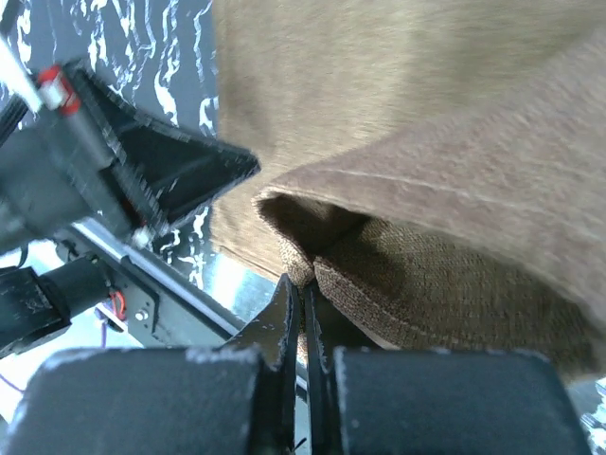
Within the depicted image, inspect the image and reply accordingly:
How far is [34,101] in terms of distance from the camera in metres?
0.164

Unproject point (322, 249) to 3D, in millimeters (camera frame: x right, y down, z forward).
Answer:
(6, 7, 139)

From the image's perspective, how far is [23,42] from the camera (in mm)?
397

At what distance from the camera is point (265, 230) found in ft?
1.037

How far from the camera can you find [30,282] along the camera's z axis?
38.9cm

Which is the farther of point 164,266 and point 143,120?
point 164,266

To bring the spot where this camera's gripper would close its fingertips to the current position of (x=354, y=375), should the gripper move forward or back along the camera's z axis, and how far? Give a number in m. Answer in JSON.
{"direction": "back", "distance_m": 0.109}

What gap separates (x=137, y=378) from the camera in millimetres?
32

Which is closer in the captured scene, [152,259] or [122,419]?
[122,419]

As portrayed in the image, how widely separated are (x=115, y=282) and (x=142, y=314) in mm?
53

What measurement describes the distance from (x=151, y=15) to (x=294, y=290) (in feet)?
0.942

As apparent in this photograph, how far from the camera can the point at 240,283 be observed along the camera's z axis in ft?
1.180

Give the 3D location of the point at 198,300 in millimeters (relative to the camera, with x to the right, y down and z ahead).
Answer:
(-119, 76, 407)

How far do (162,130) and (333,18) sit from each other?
0.124 m

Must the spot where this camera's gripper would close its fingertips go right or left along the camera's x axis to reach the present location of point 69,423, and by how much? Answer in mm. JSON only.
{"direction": "left", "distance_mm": 17}

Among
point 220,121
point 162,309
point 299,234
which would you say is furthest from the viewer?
point 162,309

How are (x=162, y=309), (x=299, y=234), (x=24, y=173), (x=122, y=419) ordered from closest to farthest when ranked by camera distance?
(x=122, y=419) < (x=299, y=234) < (x=24, y=173) < (x=162, y=309)

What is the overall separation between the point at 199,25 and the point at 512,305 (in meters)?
0.281

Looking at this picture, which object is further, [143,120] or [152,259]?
[152,259]

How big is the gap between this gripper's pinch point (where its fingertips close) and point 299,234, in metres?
0.025

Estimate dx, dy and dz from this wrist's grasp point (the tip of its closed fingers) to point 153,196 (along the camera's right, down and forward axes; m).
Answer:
(-0.086, -0.039, 0.062)

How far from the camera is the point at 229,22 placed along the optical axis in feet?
0.864

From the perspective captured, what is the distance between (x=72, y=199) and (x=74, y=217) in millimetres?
12

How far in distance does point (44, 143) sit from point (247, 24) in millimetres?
153

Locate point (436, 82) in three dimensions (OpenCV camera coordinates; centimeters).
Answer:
(7.4, -8.5, 21.0)

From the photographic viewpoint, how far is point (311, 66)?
0.245 metres

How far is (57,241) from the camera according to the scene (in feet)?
1.668
